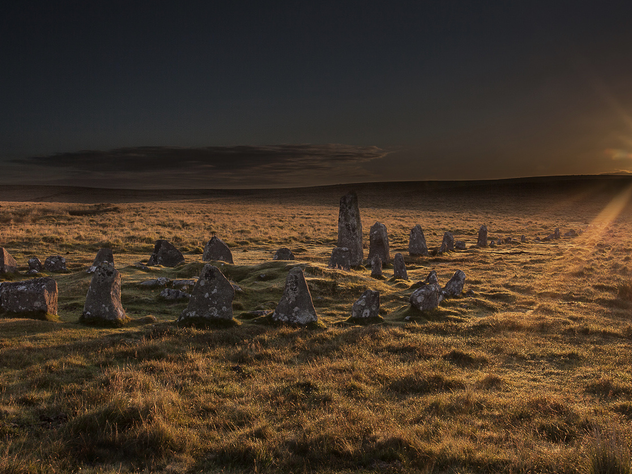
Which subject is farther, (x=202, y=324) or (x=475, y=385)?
(x=202, y=324)

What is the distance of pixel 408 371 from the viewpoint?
898 centimetres

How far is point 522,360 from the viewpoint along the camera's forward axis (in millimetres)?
10081

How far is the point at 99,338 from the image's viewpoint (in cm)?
1074

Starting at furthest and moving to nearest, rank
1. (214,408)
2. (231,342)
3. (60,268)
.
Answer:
(60,268), (231,342), (214,408)

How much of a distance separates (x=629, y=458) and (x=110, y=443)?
592cm

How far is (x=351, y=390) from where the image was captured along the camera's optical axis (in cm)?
811

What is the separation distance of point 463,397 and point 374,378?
166 cm

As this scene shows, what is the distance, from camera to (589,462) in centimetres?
515

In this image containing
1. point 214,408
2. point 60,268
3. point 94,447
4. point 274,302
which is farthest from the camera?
point 60,268

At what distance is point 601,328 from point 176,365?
10.2 meters

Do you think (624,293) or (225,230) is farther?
(225,230)

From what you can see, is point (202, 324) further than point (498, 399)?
Yes

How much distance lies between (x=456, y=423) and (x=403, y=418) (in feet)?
2.41

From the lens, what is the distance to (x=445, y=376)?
8.65 m

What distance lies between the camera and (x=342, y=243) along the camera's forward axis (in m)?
21.9

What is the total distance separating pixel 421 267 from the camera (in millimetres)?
22489

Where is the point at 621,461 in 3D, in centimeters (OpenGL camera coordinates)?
(311, -229, -498)

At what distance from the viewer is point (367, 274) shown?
63.5 ft

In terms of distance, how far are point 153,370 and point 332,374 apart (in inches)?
126

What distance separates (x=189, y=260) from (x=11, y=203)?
2379 inches

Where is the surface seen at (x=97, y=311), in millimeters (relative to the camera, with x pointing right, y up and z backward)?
(-5330, -1836, -12046)

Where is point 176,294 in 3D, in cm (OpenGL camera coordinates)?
(-427, -176, -1506)
